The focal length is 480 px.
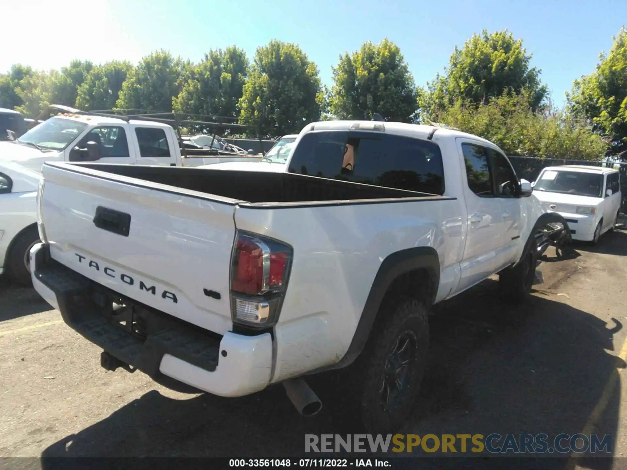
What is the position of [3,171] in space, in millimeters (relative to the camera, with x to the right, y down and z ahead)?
(-3420, -705, 5340)

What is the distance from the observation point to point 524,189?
5.18 m

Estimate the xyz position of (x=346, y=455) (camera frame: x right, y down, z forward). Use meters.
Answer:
(0.20, 1.36, 2.99)

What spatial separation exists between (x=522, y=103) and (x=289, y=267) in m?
19.4

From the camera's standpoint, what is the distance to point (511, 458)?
10.1ft

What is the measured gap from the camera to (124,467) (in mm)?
2678

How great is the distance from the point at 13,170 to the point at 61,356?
2.61 meters

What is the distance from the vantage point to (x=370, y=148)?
174 inches

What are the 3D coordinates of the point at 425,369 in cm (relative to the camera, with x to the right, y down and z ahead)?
(91, 110, 395)

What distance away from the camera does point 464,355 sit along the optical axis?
15.0 feet

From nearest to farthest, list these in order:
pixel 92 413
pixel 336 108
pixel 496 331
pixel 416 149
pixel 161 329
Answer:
pixel 161 329 < pixel 92 413 < pixel 416 149 < pixel 496 331 < pixel 336 108

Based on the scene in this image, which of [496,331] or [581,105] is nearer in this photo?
[496,331]

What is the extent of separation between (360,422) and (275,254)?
136 cm

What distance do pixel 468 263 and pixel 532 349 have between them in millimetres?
1300

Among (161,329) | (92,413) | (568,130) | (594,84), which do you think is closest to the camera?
(161,329)

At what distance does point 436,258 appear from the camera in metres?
3.40

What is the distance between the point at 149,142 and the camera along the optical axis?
29.0 ft

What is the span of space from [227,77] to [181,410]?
115ft

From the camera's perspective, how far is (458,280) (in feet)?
13.4

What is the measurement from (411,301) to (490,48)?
89.9ft

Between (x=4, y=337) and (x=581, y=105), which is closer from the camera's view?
(x=4, y=337)

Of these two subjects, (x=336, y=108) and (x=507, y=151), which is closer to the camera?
(x=507, y=151)

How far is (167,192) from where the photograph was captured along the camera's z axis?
7.84ft
